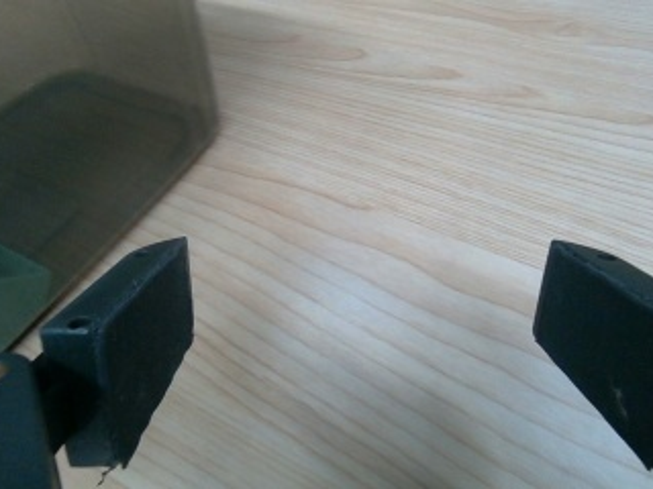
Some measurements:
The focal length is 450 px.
Q: Please report the distance between the lens and the spot at (x=305, y=463). Measure in cm.
A: approx. 11.8 centimeters
Q: How far would I have to move to get from the spot at (x=201, y=300) to the spot at (x=211, y=272) in a straight line, in cm?
A: approx. 1.1 centimeters
Q: Which of the spot at (x=239, y=153) and the spot at (x=403, y=390) is at the greater distance from the camera?
A: the spot at (x=239, y=153)
Q: How far into the scene is the spot at (x=211, y=272), counting from the camera, in cm?
A: approx. 15.7 centimeters
